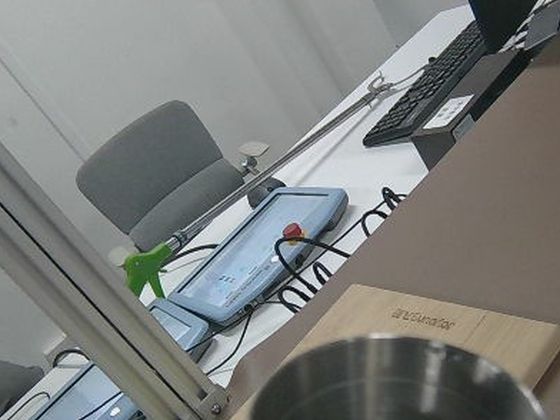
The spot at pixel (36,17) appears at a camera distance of 2407mm.
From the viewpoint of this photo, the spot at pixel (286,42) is 2700mm away.
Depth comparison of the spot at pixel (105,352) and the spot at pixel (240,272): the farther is the spot at pixel (240,272).
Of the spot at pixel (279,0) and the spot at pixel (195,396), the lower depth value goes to the spot at pixel (195,396).
